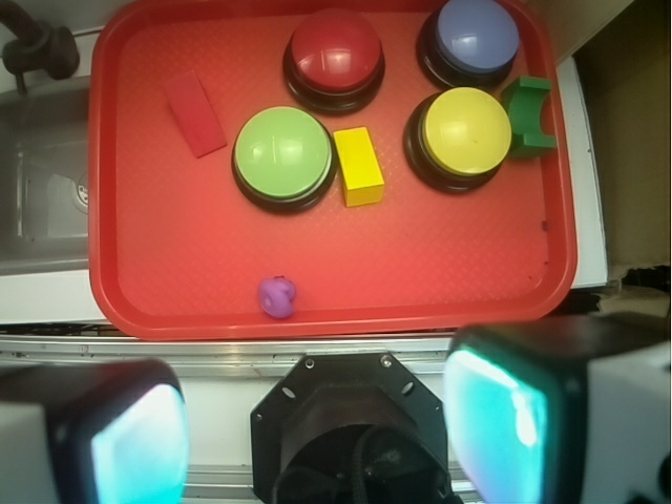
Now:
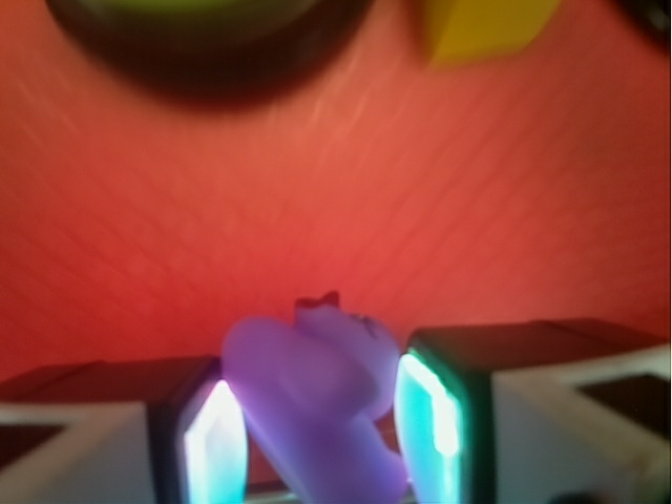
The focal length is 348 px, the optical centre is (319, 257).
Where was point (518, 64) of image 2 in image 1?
[380, 205]
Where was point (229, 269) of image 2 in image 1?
[278, 263]
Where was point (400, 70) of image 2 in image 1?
[339, 206]
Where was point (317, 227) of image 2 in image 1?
[308, 252]
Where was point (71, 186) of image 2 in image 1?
[232, 231]
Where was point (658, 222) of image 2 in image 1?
[442, 263]
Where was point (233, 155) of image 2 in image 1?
[284, 227]
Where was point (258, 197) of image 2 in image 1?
[290, 241]
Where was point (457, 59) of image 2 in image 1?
[357, 203]
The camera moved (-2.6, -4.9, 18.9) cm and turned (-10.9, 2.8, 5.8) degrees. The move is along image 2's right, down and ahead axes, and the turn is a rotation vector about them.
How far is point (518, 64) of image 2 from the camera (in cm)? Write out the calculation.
In image 1: (380, 205)
Lens distortion: too large to triangulate
Estimated depth ≈ 9.2 cm
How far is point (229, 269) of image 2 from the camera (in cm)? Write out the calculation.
In image 1: (278, 263)
Lens distortion: small
With the camera's turn undone = (278, 263) rotated by (10.9, -2.8, -5.8) degrees = (257, 201)
Parallax in y = 201 − 269 = -68 px
Pixels from centre = 201 − 257 = -56 px
Depth = (focal length × move down − pixels from centre × move ahead) ÷ parallax = (348 × (-4.9) − (-56) × 18.9) ÷ (-68) = (-1705.2 − (-1058.4)) ÷ (-68) = -646.8 ÷ (-68) = 9.5 cm
